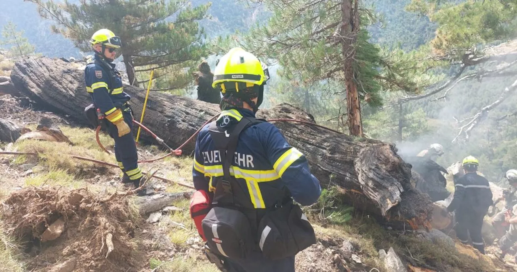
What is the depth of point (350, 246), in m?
3.35
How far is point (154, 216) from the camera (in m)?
3.21
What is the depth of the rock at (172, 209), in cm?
339.6
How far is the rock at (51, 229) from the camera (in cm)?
240.0
